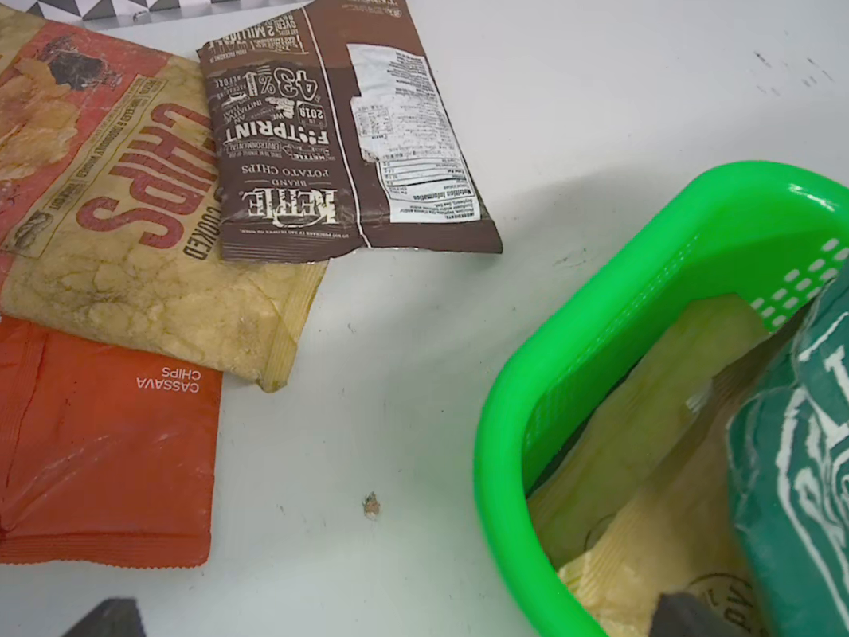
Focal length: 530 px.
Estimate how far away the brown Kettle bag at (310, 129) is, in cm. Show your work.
True span: about 15.3 cm
Edges: (212, 139), (447, 117)
Apparent span = sqrt((447 - 212)^2 + (139 - 117)^2) = 236 px
Depth = focal length * true span / apparent span = 530 * 15.3 / 236 = 34.4 cm
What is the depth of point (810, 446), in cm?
19.7
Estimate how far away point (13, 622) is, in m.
0.229
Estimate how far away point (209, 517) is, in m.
0.249
